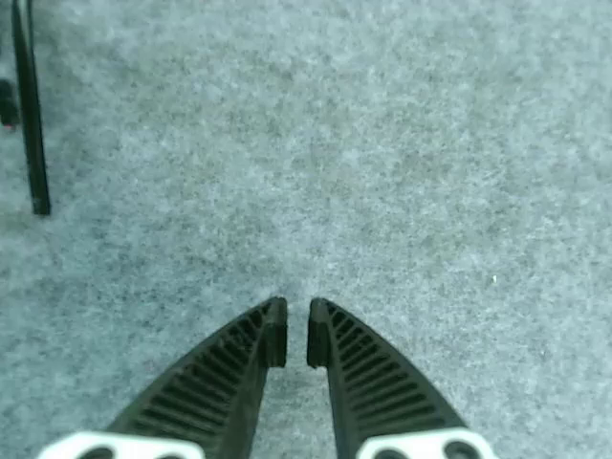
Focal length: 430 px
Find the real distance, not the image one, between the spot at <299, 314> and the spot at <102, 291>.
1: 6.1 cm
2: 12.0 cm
1
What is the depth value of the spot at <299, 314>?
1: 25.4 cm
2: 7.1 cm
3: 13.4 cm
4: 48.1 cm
3
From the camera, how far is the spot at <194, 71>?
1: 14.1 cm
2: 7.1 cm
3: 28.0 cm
1
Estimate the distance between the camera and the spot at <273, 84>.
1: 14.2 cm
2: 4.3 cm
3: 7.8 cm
1
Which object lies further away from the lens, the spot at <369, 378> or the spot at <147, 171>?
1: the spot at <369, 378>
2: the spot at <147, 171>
2
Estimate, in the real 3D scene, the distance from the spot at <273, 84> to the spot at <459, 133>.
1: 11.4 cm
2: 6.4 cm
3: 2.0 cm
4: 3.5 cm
2
